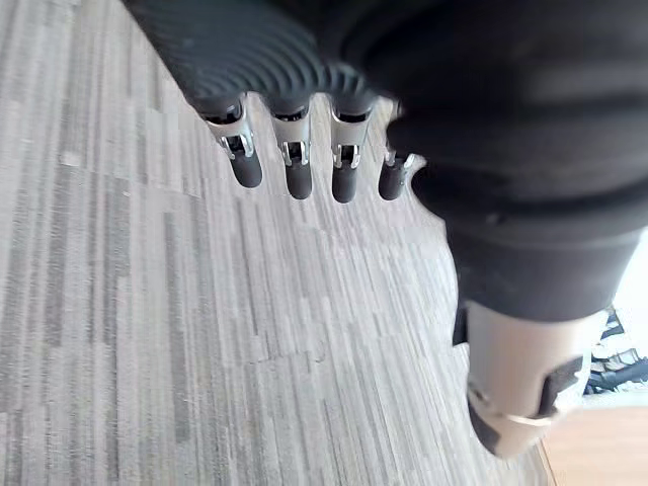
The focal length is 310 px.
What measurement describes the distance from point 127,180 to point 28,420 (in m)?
0.51

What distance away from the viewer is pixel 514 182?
4.6 cm

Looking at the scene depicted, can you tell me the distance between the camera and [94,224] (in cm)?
64.9

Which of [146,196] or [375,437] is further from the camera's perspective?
[375,437]

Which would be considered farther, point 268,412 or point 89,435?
point 268,412

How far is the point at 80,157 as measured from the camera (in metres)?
0.68

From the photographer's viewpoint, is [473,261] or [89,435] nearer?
[473,261]

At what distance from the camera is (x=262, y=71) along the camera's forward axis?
76mm

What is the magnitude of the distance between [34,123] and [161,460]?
0.73 metres

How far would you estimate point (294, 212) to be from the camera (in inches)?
45.75

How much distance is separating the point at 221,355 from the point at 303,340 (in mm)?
278

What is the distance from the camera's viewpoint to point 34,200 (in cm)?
58.6

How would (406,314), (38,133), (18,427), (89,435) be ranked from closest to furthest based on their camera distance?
(18,427) → (89,435) → (38,133) → (406,314)

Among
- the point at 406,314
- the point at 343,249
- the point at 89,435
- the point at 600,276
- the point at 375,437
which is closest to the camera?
the point at 600,276

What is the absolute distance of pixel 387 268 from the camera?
60.66 inches

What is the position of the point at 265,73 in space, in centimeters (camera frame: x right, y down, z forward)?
(-1.7, -4.4, 7.6)

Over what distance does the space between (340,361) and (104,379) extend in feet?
2.21

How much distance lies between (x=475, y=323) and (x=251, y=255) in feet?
2.99

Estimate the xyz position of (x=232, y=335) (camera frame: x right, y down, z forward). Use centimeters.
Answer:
(-26.1, 21.6, 79.3)

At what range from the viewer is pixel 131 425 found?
0.57 metres

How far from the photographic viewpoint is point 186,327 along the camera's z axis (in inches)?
28.17

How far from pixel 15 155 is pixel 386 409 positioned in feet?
4.07

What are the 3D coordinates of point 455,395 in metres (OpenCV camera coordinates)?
(0.620, 0.732, 1.576)
